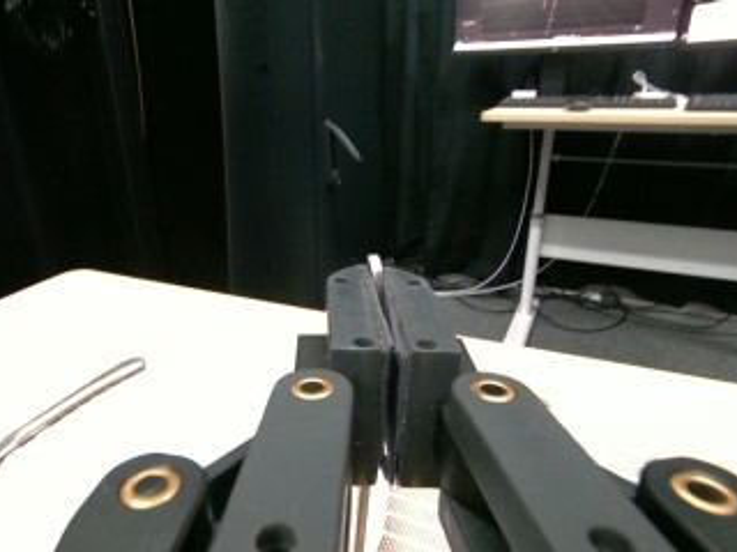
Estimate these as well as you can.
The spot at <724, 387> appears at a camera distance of 38.1 cm.
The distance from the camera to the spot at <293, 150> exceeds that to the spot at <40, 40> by 32.8 cm.
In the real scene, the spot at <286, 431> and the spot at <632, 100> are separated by 158.4 cm, point to point.
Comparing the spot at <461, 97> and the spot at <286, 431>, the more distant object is the spot at <461, 97>.
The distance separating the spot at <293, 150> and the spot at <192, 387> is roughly 119.6 cm.
